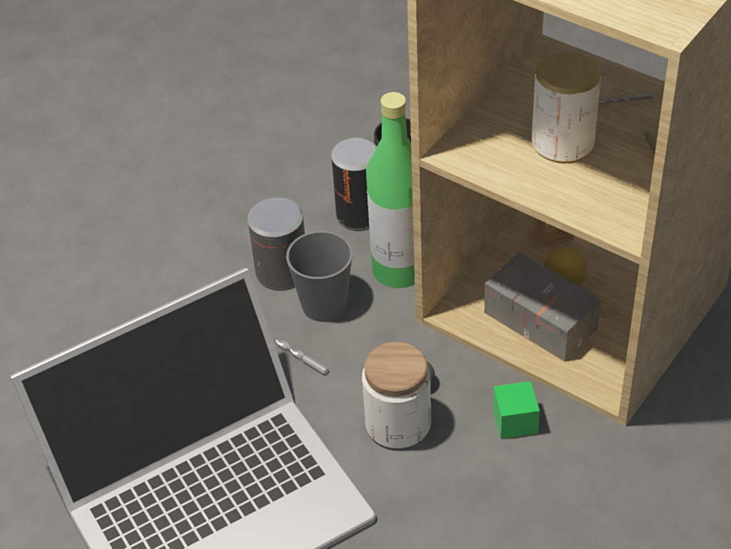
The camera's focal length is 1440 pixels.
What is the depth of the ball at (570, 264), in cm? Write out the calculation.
True size ≈ 5.3 cm
Edge pixels: (551, 253), (586, 273)
Apparent size = √((586 − 551)² + (273 − 253)²) = 40 px
Distance = focal length × true size ÷ apparent size = 1440 × 5.3 ÷ 40 = 190.8 cm
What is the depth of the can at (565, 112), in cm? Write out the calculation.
True size ≈ 12.7 cm
Edge pixels: (563, 161), (569, 51)
Apparent size = √((569 − 563)² + (161 − 51)²) = 110 px
Distance = focal length × true size ÷ apparent size = 1440 × 12.7 ÷ 110 = 166.3 cm
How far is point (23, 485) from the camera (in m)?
1.76
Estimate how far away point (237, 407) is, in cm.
178.7
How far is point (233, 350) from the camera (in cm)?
176.5
